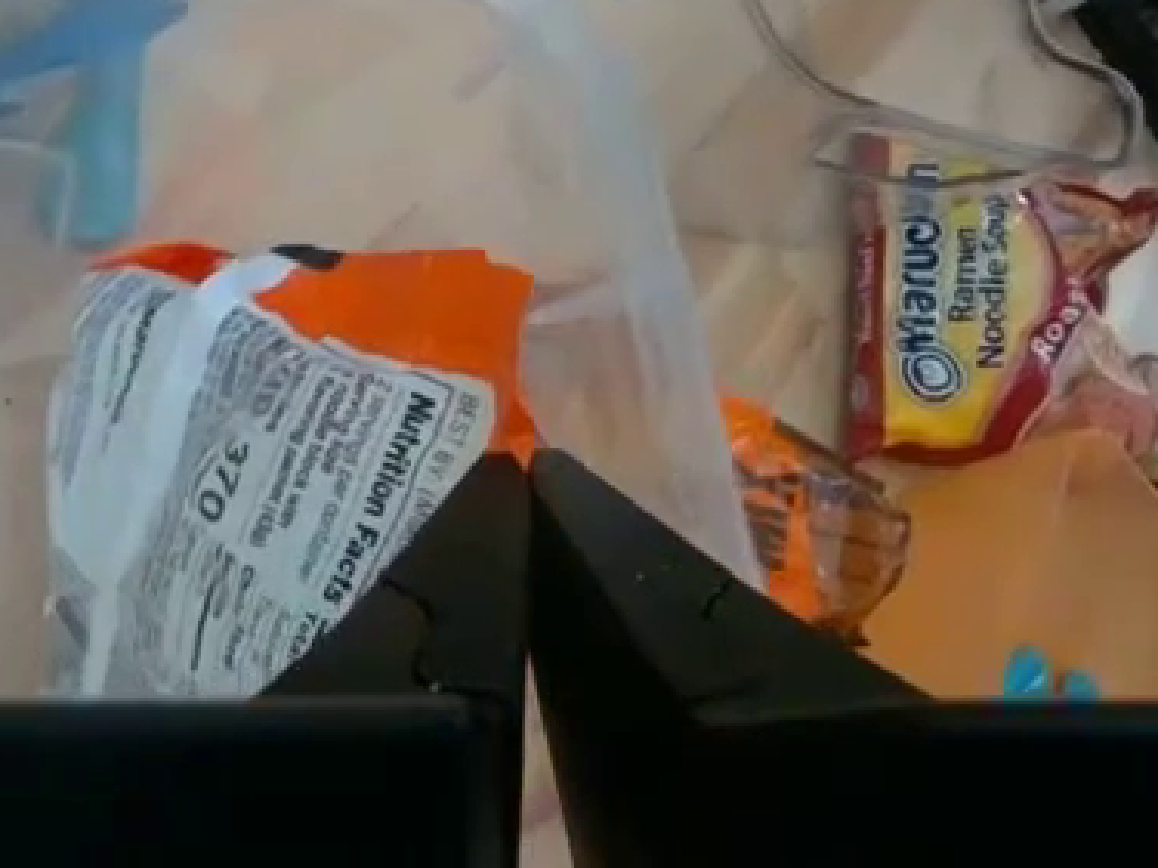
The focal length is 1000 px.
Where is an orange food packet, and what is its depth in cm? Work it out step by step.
Pixel: (980, 270)
Endpoints: (986, 456), (1011, 191)
Size in the image = √((1011 − 986)² + (456 − 191)²) = 266 px
Physical size ≈ 9.7 cm
Distance from the camera = focal length × physical size / size in the image = 1000 × 9.7 / 266 = 36.5 cm
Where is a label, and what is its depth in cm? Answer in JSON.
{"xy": [260, 449], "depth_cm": 13.2}
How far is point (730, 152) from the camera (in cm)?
36.9
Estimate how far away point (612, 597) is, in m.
0.072
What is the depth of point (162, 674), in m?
0.136
